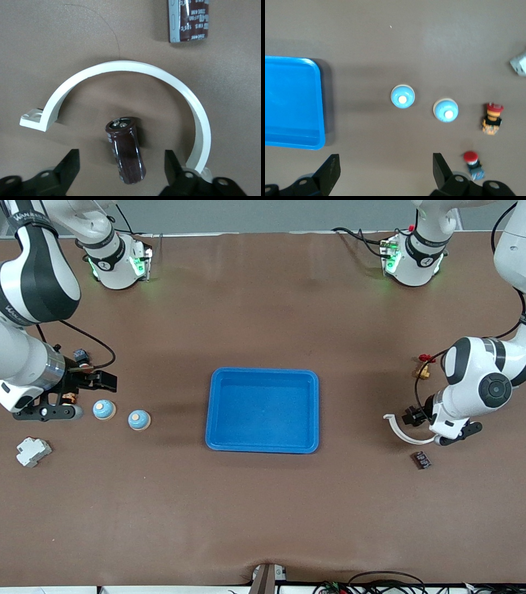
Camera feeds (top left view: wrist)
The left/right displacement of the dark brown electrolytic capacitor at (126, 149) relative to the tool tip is 0.006 meters to the right.
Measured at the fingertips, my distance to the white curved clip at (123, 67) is 0.096 meters.
